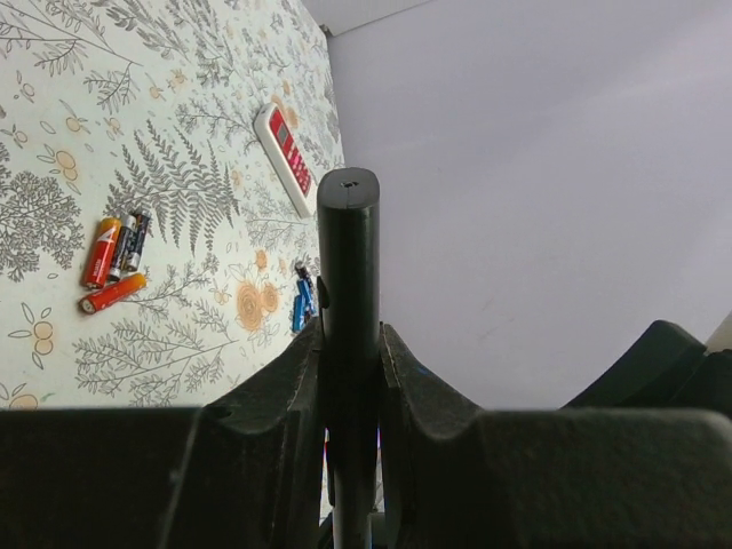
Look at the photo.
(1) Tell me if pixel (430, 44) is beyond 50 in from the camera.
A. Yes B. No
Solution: B. No
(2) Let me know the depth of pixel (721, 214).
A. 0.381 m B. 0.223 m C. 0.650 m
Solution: C. 0.650 m
